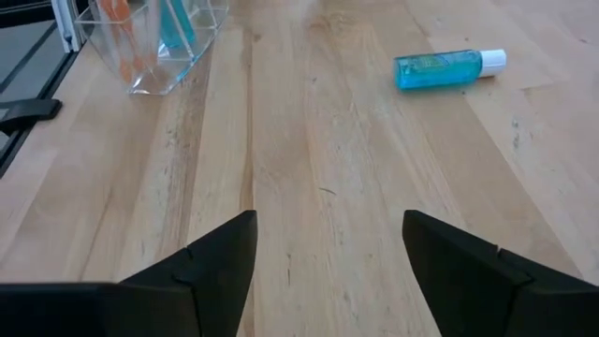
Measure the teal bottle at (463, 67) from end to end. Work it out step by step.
Real span ≈ 9.5 cm
Endpoints: (395, 74), (506, 63)
Apparent span = √((506 − 395)² + (74 − 63)²) = 112 px
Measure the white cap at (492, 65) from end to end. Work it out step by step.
Real span ≈ 2.1 cm
Endpoints: (492, 50), (492, 75)
Apparent span = 75 − 50 = 25 px
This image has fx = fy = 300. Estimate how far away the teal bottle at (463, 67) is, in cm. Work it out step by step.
Depth = focal length × real span / apparent span = 300 × 9.5 / 112 = 25.4 cm
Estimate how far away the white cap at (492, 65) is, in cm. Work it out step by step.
Depth = focal length × real span / apparent span = 300 × 2.1 / 25 = 25.2 cm
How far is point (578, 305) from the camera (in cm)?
4.6
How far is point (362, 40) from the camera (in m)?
0.333
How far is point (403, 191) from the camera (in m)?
0.215
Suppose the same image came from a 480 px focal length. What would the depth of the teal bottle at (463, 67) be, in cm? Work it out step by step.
Depth = focal length × real span / apparent span = 480 × 9.5 / 112 = 40.7 cm
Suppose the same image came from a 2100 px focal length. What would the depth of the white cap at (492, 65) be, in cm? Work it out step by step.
Depth = focal length × real span / apparent span = 2100 × 2.1 / 25 = 176.4 cm
